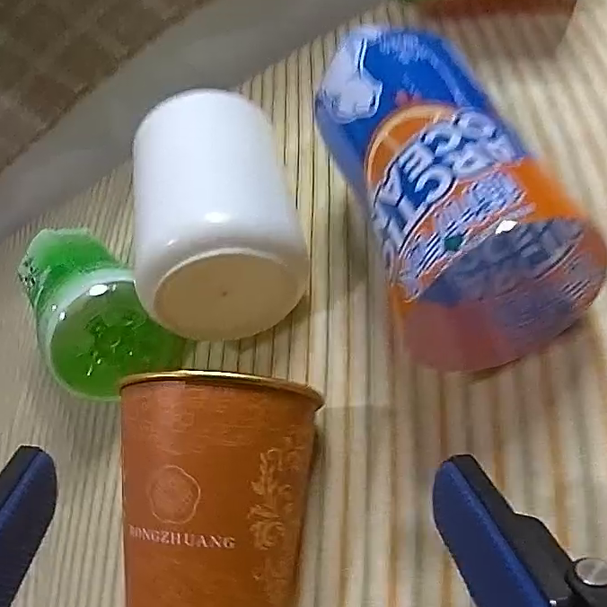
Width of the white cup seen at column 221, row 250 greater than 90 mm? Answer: no
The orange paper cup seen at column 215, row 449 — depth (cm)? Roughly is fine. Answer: I'd say 16 cm.
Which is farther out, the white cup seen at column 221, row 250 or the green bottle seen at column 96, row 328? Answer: I think the green bottle.
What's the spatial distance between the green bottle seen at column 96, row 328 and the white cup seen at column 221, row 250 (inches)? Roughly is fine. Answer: It's about 3 in.
